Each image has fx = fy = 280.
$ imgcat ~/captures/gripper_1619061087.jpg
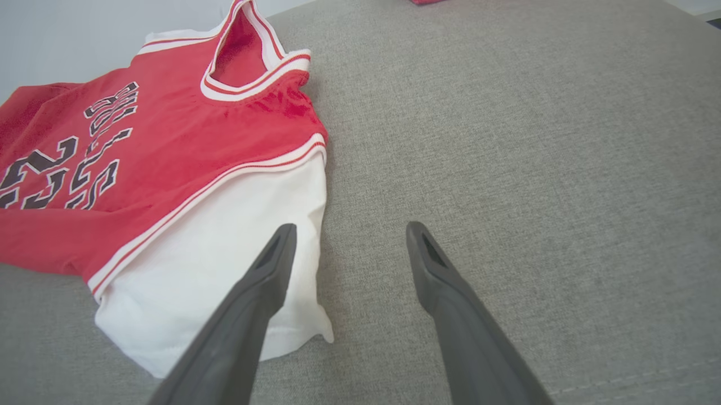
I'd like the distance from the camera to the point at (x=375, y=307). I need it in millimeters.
130

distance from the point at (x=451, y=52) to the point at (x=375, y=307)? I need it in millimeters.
189

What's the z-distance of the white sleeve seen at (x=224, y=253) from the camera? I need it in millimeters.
147

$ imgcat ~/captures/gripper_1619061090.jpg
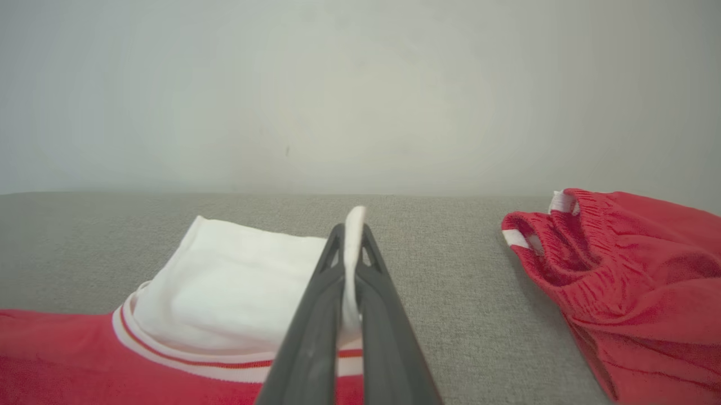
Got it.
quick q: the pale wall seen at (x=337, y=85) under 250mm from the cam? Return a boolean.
False

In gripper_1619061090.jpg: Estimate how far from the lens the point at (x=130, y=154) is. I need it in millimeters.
489

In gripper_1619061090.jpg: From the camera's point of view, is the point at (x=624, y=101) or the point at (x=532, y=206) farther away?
point at (x=624, y=101)

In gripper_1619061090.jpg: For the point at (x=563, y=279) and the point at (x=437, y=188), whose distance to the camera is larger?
point at (x=437, y=188)

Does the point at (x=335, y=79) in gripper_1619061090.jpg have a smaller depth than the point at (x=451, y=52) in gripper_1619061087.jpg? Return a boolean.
False

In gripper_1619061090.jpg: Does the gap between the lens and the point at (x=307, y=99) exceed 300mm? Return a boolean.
True

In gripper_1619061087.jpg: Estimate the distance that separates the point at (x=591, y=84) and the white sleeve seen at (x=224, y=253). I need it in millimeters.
234

